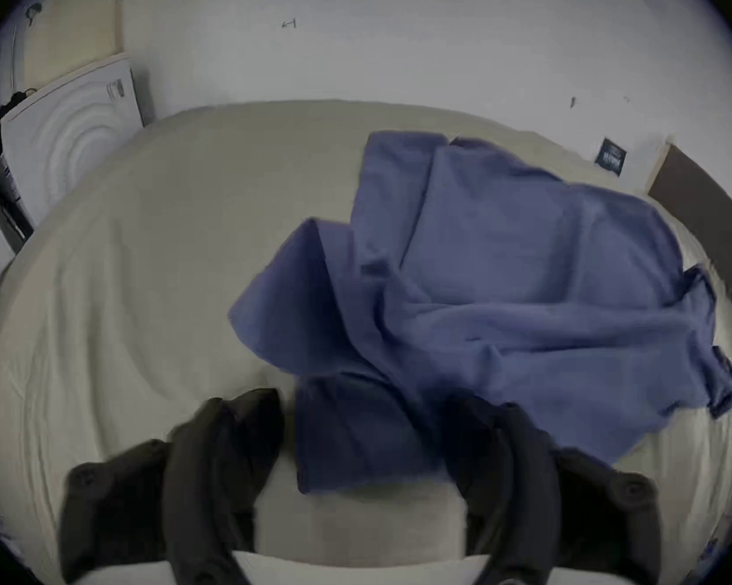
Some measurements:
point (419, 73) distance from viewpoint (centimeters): 55.5
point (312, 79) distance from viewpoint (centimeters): 58.7
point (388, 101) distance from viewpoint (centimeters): 63.2
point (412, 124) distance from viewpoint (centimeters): 42.1
